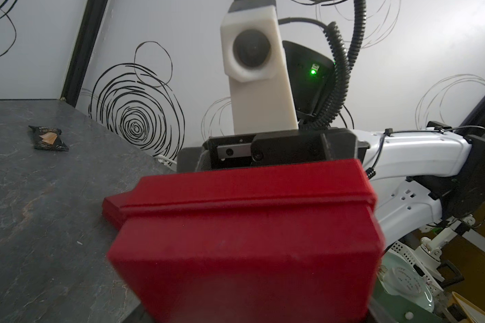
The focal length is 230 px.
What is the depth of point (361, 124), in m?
0.635
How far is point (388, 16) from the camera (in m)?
0.567
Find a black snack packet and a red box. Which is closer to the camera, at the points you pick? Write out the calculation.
Black snack packet: at (47, 140), depth ≈ 46.9 cm
Red box: at (245, 253), depth ≈ 6.4 cm
Depths: 6.4 < 46.9
Closer: red box
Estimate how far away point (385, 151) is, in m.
0.288
